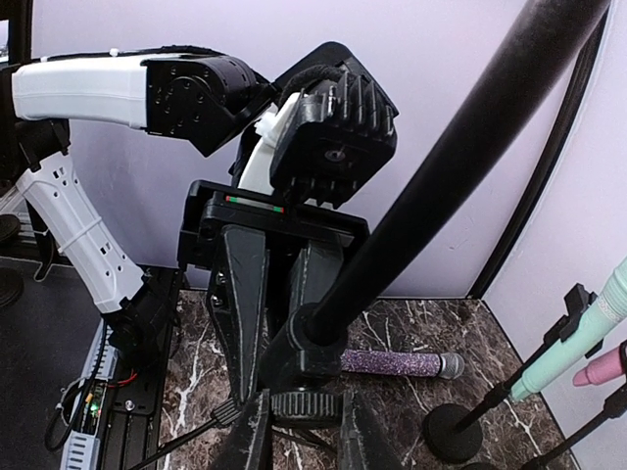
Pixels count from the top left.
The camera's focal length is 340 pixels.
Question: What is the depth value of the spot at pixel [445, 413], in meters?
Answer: 0.461 m

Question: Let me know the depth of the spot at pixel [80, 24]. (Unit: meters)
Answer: 0.354 m

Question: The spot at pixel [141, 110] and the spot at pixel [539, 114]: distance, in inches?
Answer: 28.0 in

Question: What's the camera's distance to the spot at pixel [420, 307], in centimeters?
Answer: 69.3 cm

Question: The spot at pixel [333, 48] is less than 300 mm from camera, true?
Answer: yes

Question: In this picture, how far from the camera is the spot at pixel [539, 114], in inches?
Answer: 21.5 in

